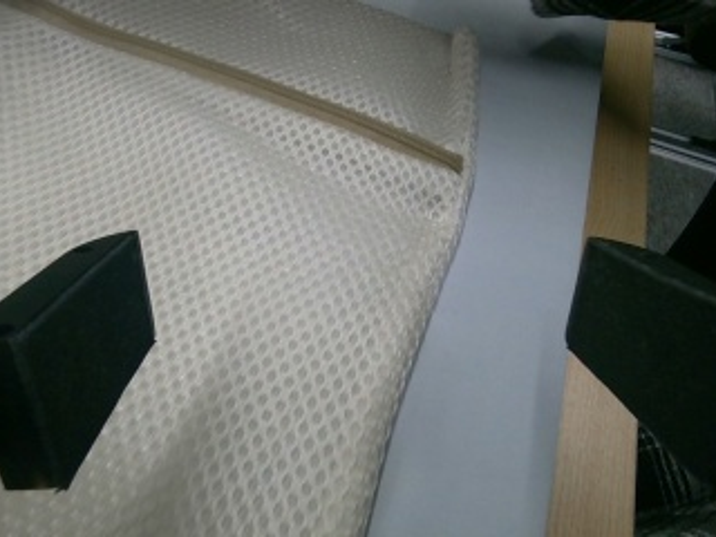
depth at the point at (236, 448): 0.120m
Euclidean distance the point at (224, 428) to the point at (278, 432): 0.014m
the point at (397, 350) camera depth: 0.136m
